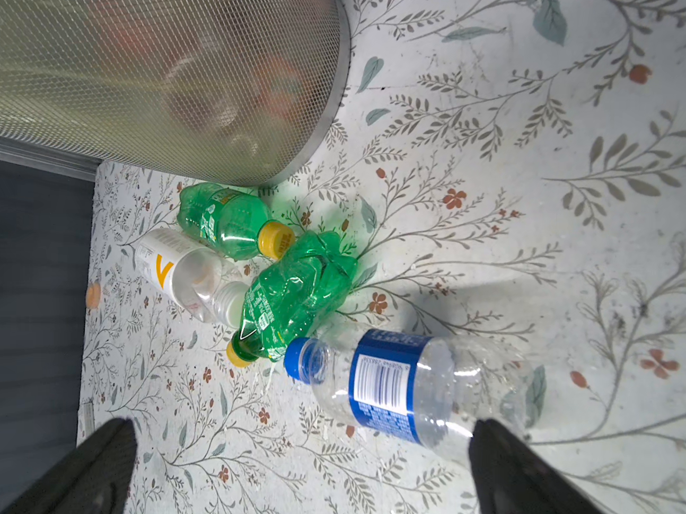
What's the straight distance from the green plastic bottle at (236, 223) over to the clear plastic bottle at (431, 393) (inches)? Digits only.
8.3
